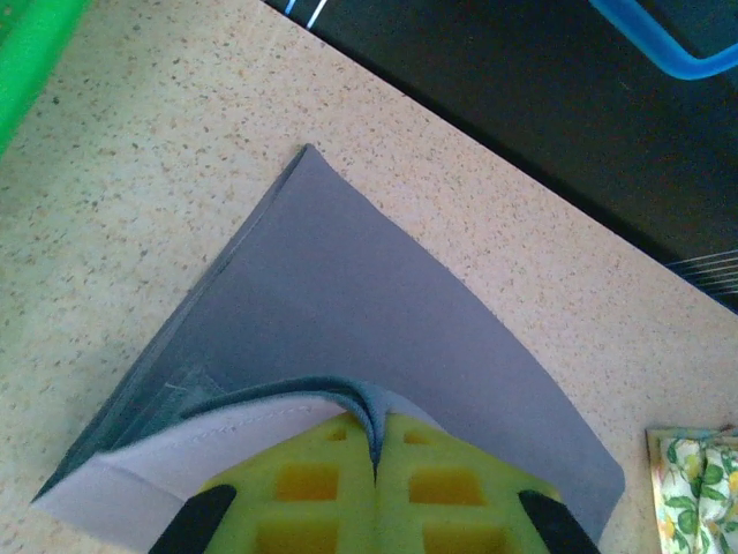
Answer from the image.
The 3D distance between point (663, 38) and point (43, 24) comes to 0.342 m.
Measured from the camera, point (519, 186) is 0.428 m away.
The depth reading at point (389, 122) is 0.363 m.
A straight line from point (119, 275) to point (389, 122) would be 0.229 m long.
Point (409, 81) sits 0.372 m from the camera.
